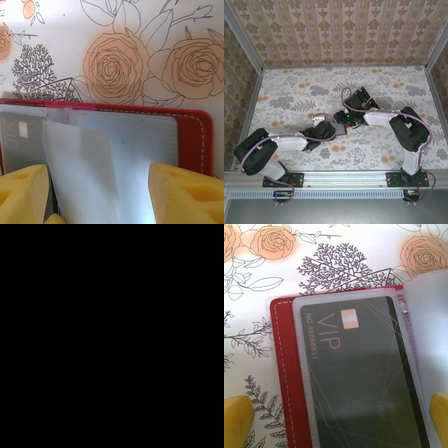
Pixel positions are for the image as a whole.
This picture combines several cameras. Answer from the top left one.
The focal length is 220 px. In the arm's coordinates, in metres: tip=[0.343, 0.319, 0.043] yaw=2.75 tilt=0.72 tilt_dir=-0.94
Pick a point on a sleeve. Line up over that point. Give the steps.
Sleeve: at (19, 136)
Where the gripper would land: (124, 157)
Gap right in the picture ≈ -0.078 m
Gap up in the picture ≈ 0.000 m
Picture right, in the arm's axes = (cos(yaw), sin(yaw)) = (cos(2.75), sin(2.75)) = (-0.924, 0.382)
Picture up, in the arm's axes = (-sin(yaw), cos(yaw)) = (-0.382, -0.924)
Move = gap right · picture right + gap up · picture up = -0.078 · (-0.924, 0.382) + 0.000 · (-0.382, -0.924) = (0.072, -0.030) m
New position = tip + move = (0.343, 0.319) + (0.072, -0.030) = (0.415, 0.289) m
Distance to move = √(0.072² + (-0.030)²) = 0.078 m
Lined up before moving (within 0.02 m)? 0.078 ≥ 0.02, so no
